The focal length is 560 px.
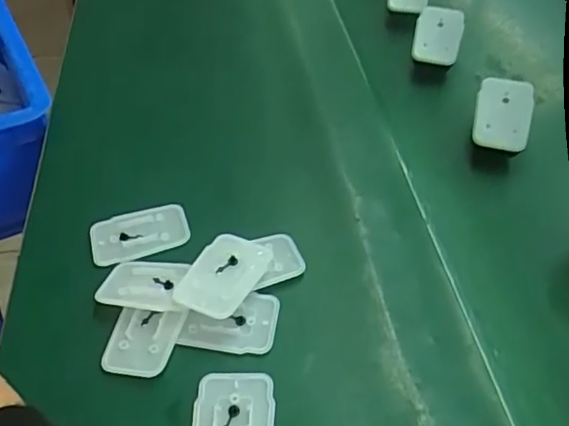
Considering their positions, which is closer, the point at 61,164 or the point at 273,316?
the point at 273,316

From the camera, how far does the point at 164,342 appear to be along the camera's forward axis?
34.2 cm

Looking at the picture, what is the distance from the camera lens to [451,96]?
0.502m

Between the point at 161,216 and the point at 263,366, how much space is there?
0.147m

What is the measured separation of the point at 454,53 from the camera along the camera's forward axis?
505 millimetres

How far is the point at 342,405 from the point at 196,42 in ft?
1.990

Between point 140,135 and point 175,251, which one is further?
point 140,135

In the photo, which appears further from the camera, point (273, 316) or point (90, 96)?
point (90, 96)

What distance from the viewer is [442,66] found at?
0.507 metres

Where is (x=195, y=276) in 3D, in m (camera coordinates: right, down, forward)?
(-0.058, 0.041, 0.365)

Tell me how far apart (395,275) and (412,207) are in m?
0.065

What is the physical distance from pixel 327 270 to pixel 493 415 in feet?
0.436

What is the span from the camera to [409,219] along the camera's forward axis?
407 mm

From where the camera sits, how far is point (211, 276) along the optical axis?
362 mm

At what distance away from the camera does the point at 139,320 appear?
1.171 feet

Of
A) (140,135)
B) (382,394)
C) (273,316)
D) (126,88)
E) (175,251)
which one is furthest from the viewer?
(140,135)

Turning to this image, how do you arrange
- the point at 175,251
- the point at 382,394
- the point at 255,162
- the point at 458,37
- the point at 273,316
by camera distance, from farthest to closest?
the point at 255,162
the point at 458,37
the point at 175,251
the point at 273,316
the point at 382,394

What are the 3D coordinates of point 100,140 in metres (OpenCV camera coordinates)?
(-0.344, -0.136, 1.045)

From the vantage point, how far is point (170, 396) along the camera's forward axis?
0.326 metres

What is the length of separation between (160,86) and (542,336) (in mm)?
713

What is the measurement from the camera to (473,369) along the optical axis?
1.068 feet

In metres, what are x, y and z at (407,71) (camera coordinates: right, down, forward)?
(0.116, -0.134, 0.530)

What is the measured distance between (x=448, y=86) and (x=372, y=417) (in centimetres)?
31.6
